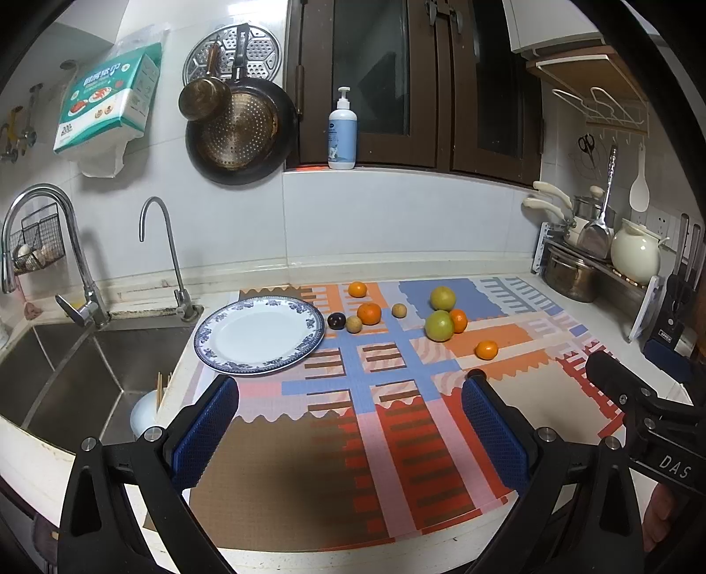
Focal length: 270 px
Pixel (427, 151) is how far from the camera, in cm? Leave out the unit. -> 57.5
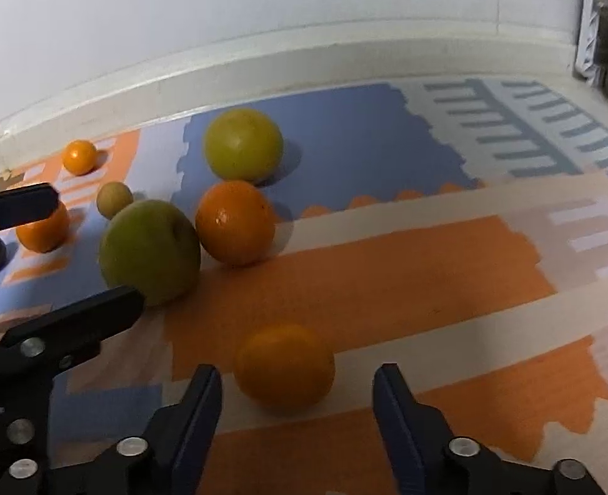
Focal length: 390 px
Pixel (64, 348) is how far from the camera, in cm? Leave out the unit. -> 9.7
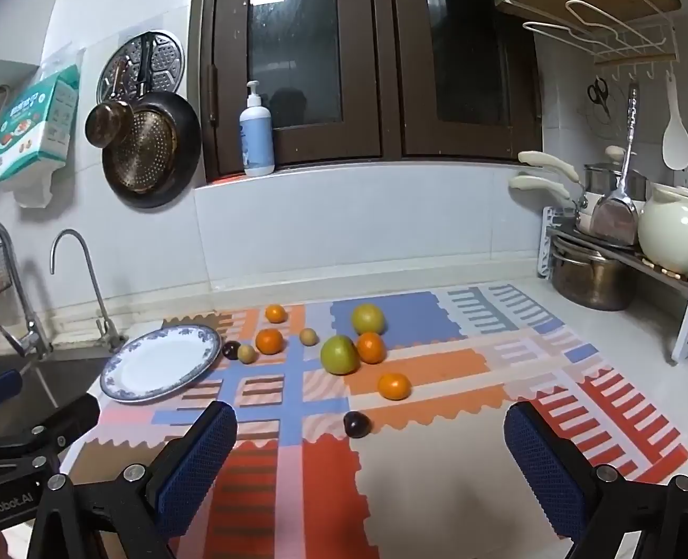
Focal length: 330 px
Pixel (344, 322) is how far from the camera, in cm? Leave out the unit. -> 53.2
